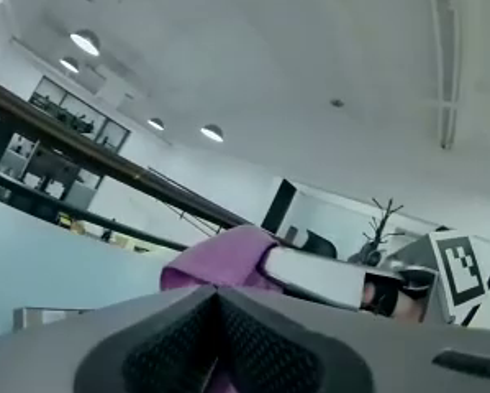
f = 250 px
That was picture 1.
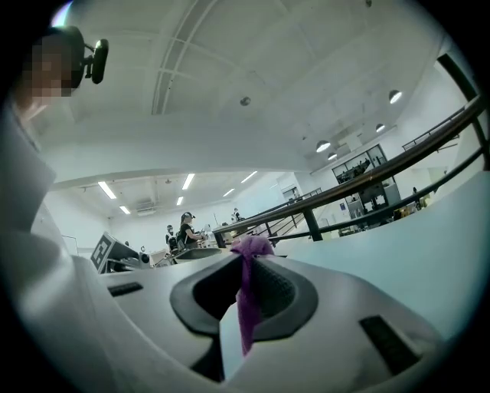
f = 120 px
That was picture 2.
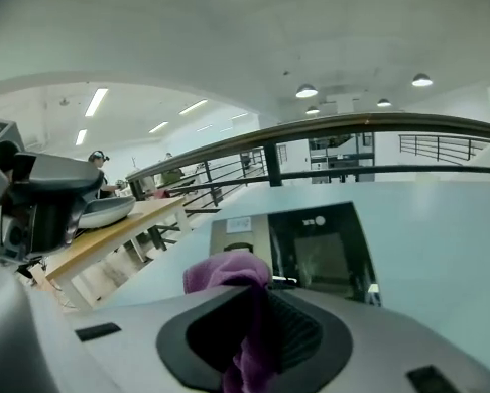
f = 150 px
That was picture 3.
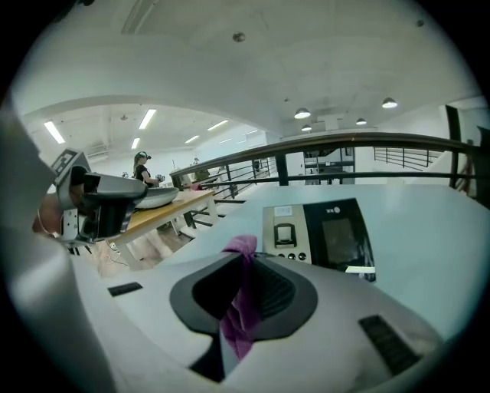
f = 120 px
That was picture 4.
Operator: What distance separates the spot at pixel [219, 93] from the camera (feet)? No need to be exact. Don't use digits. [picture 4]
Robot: Seven feet
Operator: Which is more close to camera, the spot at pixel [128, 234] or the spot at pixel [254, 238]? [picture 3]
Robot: The spot at pixel [254, 238]
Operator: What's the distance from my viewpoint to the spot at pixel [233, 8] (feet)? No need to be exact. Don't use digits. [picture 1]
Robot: Nine feet
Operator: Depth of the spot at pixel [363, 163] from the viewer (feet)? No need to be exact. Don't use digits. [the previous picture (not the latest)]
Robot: Nineteen feet
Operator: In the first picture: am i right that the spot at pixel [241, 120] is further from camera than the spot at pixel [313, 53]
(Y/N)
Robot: Y
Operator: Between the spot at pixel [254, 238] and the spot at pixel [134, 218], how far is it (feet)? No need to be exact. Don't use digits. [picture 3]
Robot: Three feet
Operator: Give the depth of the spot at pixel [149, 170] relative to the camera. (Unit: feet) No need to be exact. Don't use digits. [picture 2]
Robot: Five feet
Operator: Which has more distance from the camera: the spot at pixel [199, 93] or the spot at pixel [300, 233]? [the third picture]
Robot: The spot at pixel [199, 93]
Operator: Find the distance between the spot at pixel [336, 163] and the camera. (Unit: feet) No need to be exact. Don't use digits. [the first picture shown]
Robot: Fifteen feet
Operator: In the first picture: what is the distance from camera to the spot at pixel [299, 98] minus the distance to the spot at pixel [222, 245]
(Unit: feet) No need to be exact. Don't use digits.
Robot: Thirteen feet
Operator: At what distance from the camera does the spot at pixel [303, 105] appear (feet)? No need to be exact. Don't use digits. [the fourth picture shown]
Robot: Twelve feet
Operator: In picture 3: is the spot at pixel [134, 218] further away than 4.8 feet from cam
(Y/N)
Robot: N
